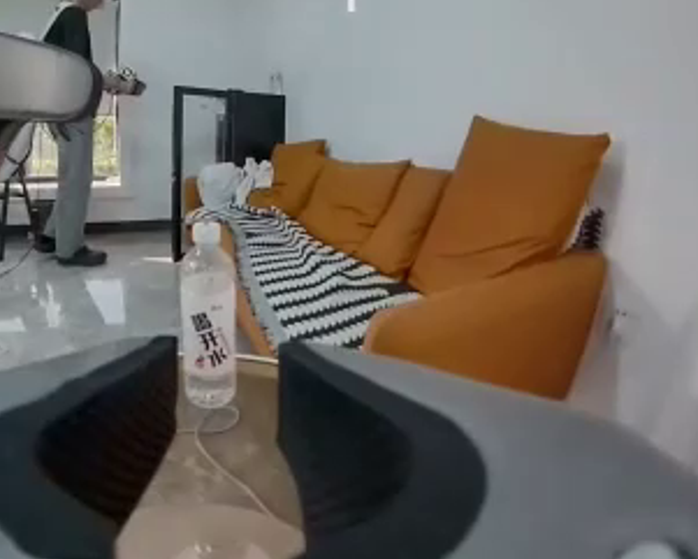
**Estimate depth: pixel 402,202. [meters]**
1.183

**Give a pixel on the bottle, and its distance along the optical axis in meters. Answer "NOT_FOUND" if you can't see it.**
205,335, 0.396m

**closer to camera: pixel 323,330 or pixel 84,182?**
pixel 323,330

